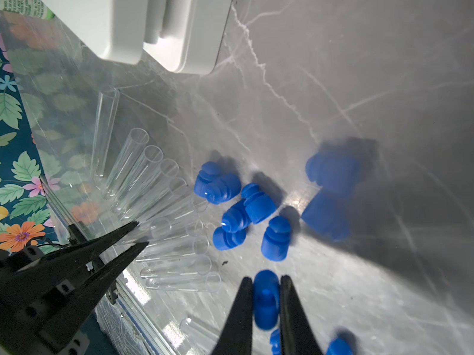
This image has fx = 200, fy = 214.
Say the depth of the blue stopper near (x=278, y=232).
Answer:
Estimated at 110 mm.
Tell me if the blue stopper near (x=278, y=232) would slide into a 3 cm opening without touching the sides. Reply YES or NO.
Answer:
YES
